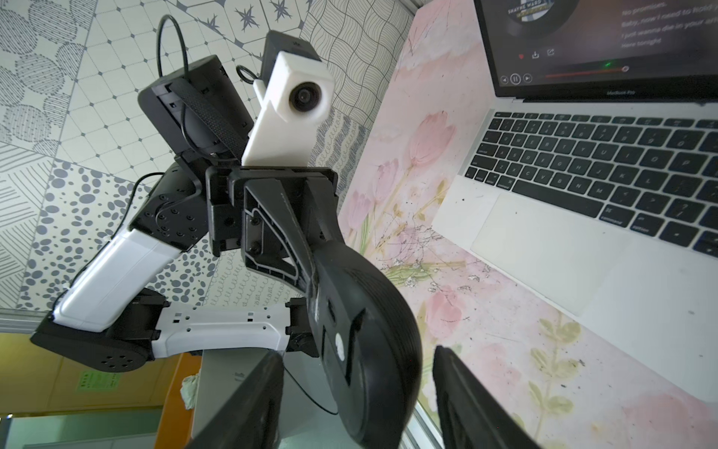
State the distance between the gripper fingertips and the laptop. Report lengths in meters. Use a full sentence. The gap between the jaw tips and the laptop is about 0.305 m.
